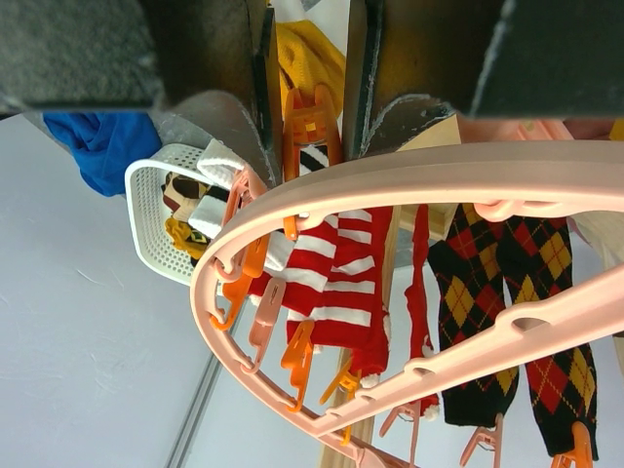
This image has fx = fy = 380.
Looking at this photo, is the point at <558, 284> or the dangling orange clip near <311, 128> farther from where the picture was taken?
the point at <558, 284>

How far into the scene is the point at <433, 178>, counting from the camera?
9.1 cm

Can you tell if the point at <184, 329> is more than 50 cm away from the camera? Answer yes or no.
yes

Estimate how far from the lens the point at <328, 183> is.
10.5 cm

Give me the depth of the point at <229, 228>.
14.0 cm

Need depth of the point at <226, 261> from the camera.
16.2 cm

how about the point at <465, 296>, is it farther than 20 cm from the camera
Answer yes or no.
yes

